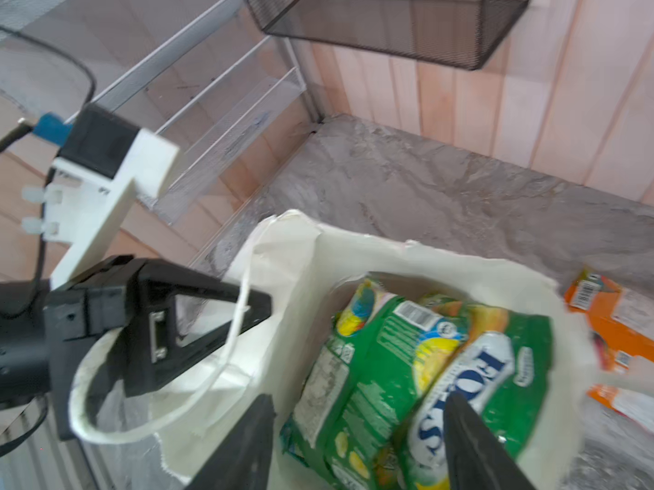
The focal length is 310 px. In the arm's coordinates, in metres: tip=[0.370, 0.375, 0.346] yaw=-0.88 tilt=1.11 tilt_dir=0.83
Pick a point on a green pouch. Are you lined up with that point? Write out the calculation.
Green pouch: pixel (415, 392)
Where the gripper would land if lowered vertically: (414, 442)
Gap right in the image ≈ 0.003 m
Gap up in the image ≈ 0.026 m
Image right, in the arm's axes = (cos(yaw), sin(yaw)) = (cos(-0.88), sin(-0.88)) = (0.637, -0.771)
Image up, in the arm's axes = (-sin(yaw), cos(yaw)) = (0.771, 0.637)
Move = gap right * image right + gap up * image up = 0.003 * (0.637, -0.771) + 0.026 * (0.771, 0.637) = (0.022, 0.014) m
New position = tip + move = (0.370, 0.375) + (0.022, 0.014) = (0.392, 0.389) m
Length of the move = sqrt(0.022^2 + 0.014^2) = 0.026 m
Lined up (within 0.02 m)? 0.026 >= 0.02, so no
